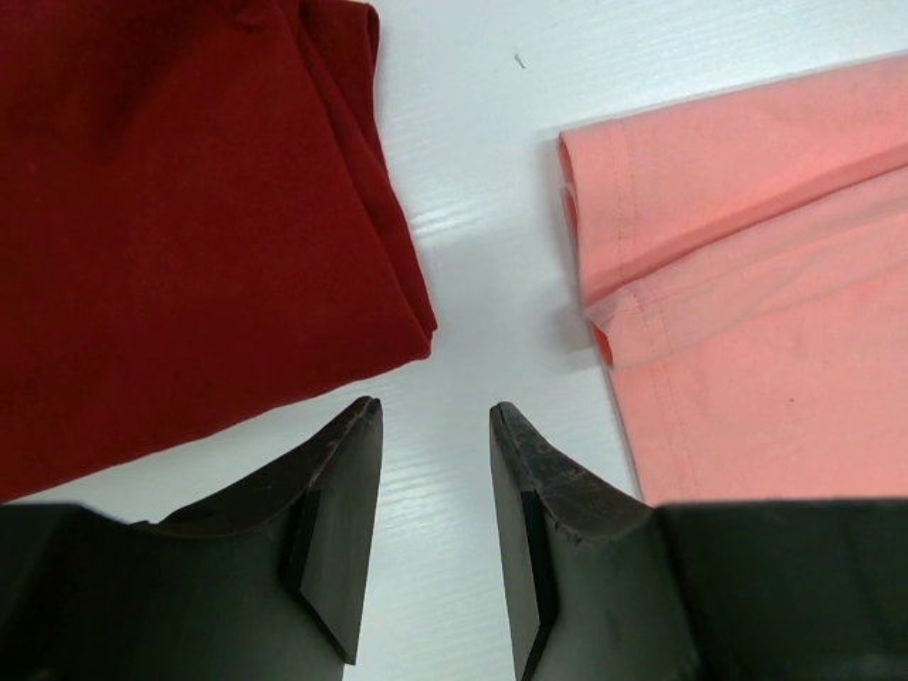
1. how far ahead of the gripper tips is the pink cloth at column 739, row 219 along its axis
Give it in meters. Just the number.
0.099
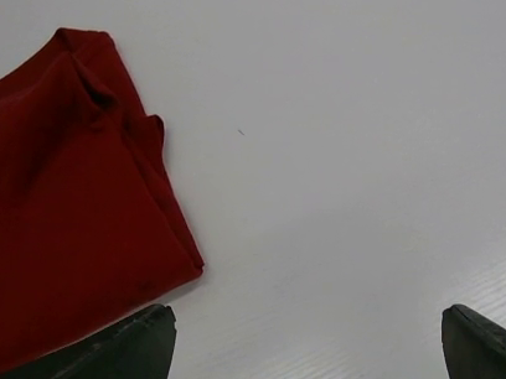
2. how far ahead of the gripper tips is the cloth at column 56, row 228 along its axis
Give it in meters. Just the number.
0.132
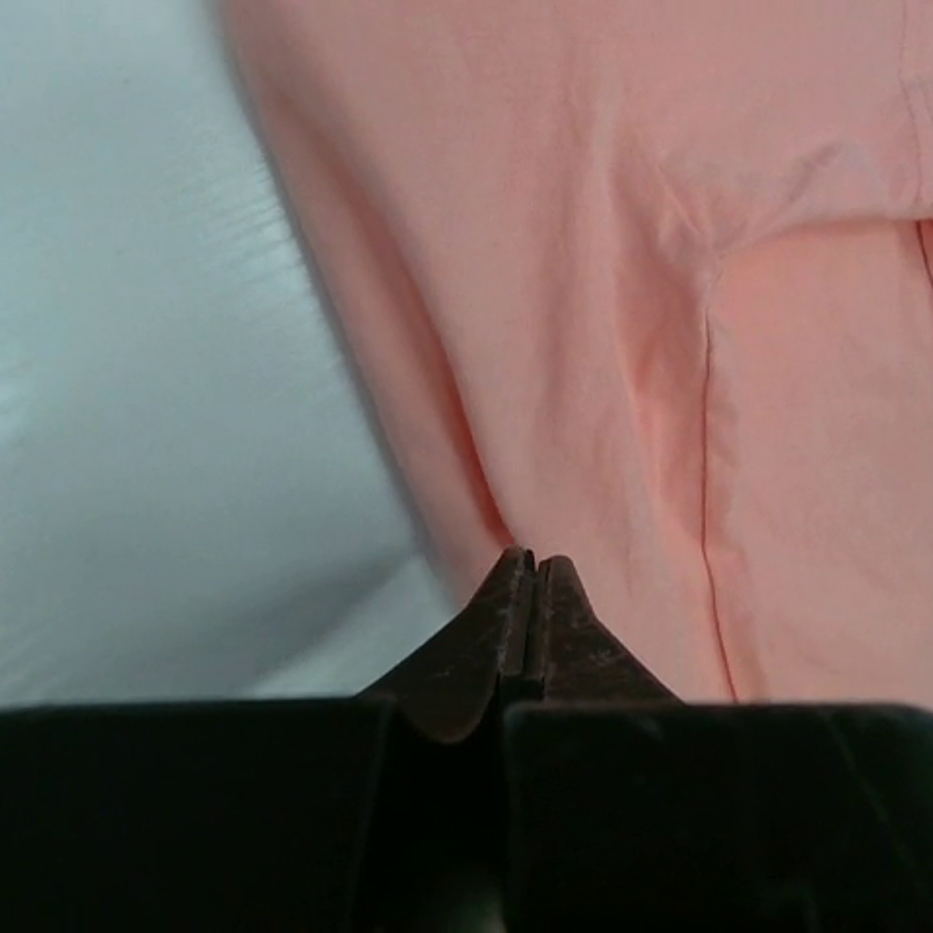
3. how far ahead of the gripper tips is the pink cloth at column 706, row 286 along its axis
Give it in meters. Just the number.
0.060
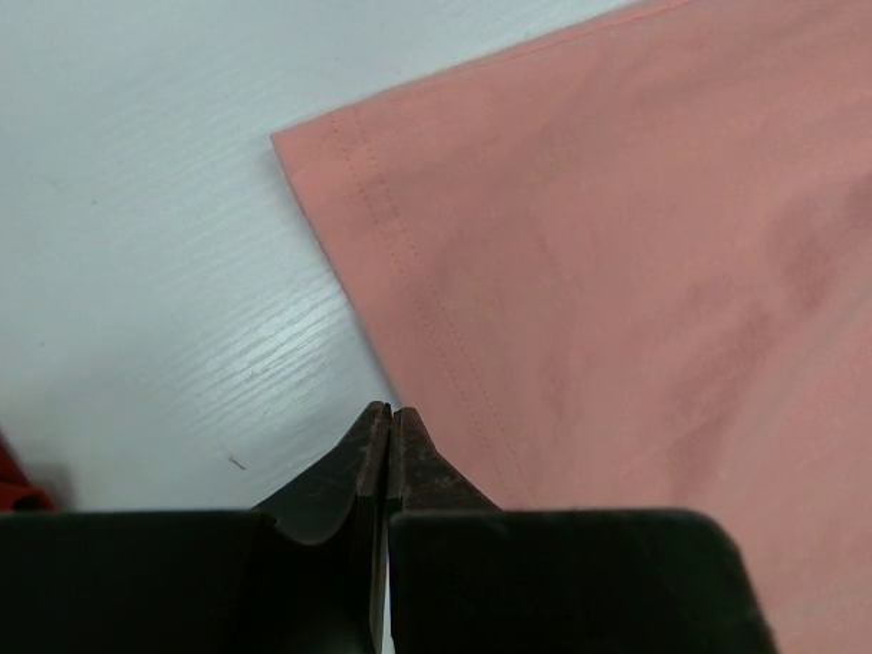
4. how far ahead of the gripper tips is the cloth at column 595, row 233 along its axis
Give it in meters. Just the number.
0.058
